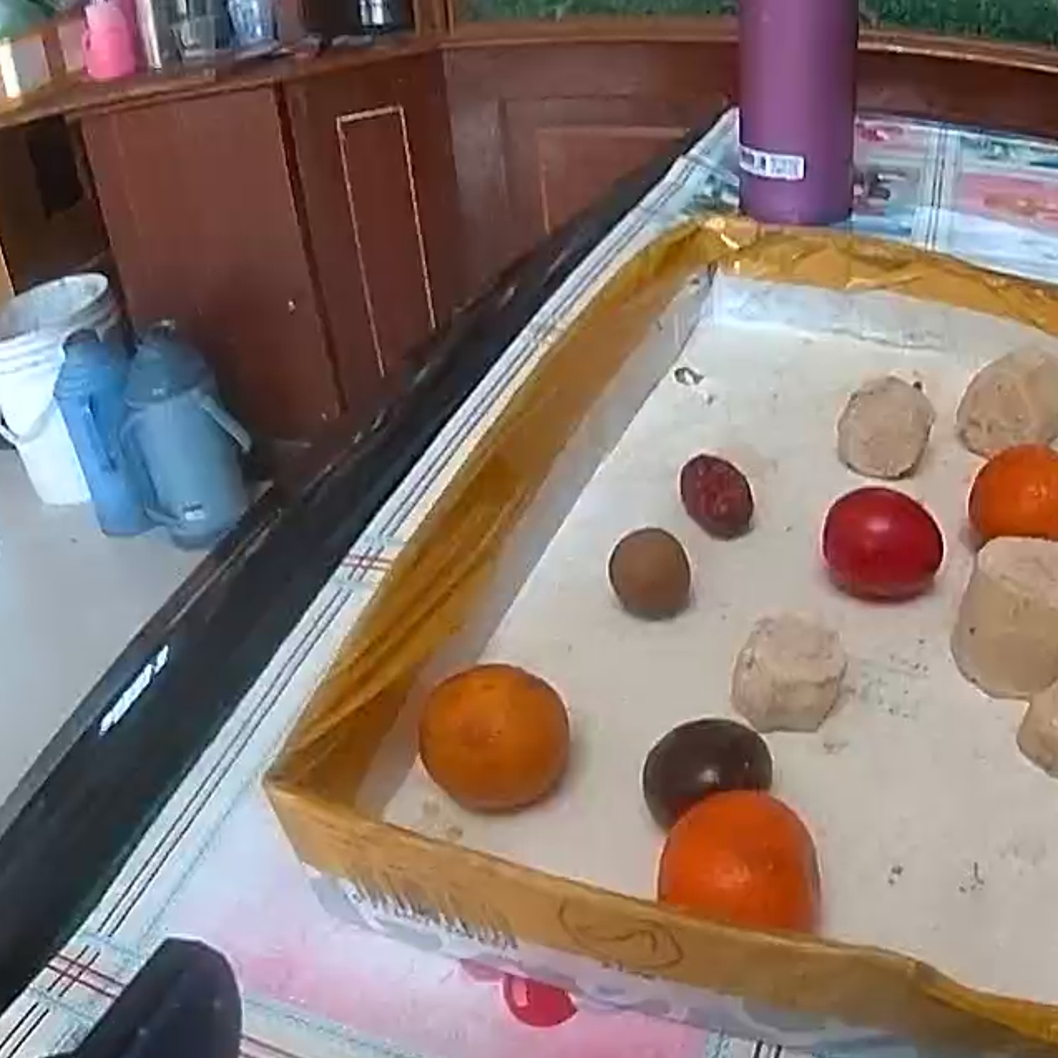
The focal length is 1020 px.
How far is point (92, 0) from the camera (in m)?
1.244
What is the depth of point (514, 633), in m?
0.267
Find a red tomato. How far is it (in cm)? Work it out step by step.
Location: (882, 543)
Edge pixels: (821, 545), (942, 545)
Size in the image = 942 - 821 = 121 px
Physical size ≈ 3.3 cm
Depth = focal length * physical size / size in the image = 1020 * 3.3 / 121 = 27.8 cm
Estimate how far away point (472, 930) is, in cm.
18.3
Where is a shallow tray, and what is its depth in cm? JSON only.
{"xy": [409, 607], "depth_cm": 22.3}
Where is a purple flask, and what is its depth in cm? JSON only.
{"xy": [796, 25], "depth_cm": 43.7}
